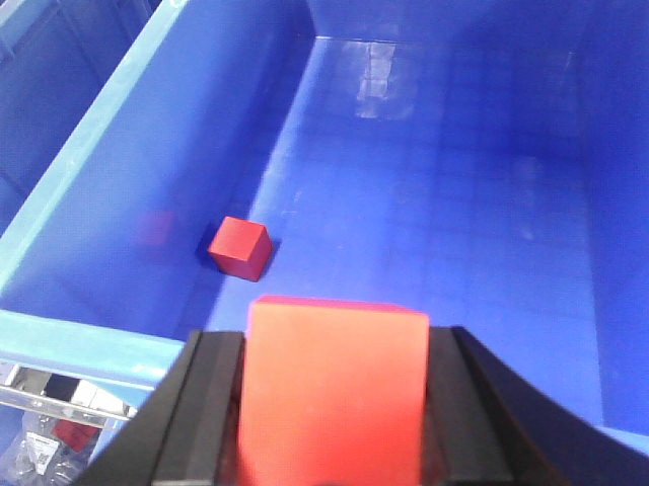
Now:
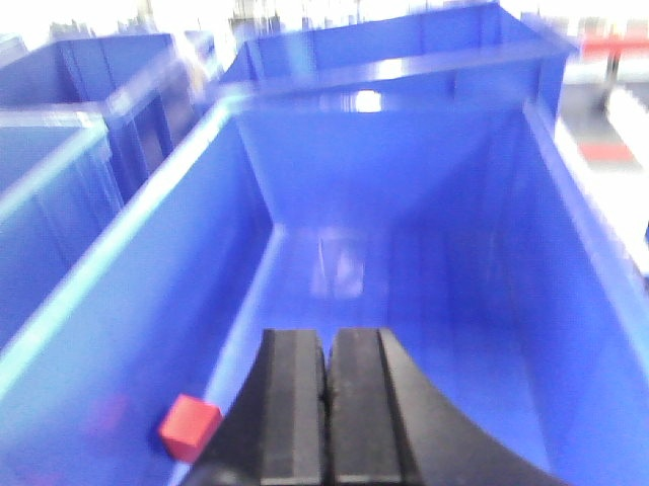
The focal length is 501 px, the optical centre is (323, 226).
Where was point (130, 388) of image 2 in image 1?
[175, 208]
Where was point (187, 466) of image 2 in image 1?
[237, 278]
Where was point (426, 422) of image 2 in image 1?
on the gripper
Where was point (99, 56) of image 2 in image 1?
out of view
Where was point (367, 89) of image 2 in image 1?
out of view
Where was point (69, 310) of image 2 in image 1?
[103, 129]
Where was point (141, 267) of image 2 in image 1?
[175, 81]
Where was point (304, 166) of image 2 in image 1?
out of view
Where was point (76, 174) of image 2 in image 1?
out of view
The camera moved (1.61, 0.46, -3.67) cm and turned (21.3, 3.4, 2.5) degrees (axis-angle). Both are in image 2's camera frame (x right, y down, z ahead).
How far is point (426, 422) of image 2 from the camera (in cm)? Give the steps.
Same point in image 1: it moves with the camera, so can't triangulate
Depth ≈ 7.7 cm
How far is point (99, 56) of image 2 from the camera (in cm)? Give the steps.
Same point in image 1: out of view, so can't triangulate
Depth ≈ 100.4 cm
